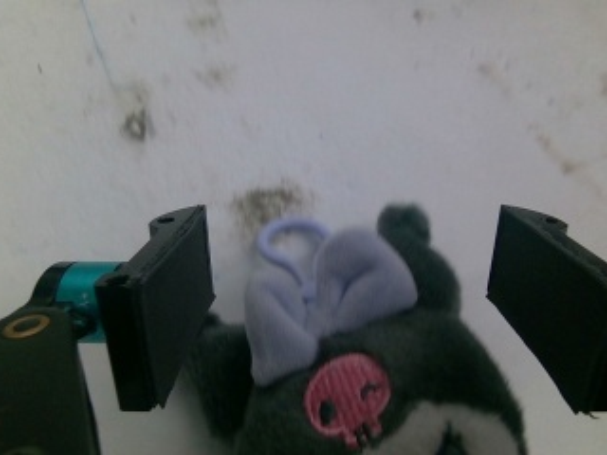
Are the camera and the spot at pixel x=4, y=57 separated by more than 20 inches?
no
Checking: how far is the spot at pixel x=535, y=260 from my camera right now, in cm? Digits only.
8.7
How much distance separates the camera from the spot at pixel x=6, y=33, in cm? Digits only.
18.9
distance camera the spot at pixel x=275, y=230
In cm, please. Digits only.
15.8
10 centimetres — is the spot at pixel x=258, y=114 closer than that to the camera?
no
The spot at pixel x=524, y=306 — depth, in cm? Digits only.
9.0
